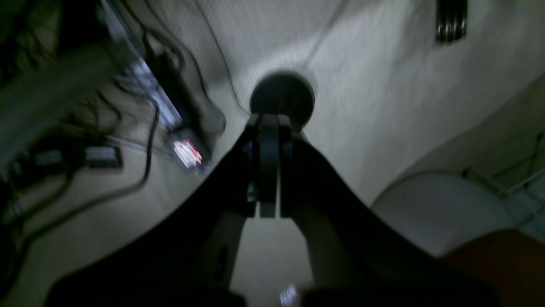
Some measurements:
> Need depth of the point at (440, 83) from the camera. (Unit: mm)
Approximately 878 millimetres.
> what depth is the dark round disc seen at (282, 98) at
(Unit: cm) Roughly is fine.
Estimated at 76 centimetres.
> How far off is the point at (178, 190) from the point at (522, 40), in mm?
I get 1414 millimetres.
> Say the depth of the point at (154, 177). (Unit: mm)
833 millimetres.
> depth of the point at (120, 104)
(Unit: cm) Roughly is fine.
Maybe 69 centimetres.
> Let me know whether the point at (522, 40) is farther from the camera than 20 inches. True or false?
true
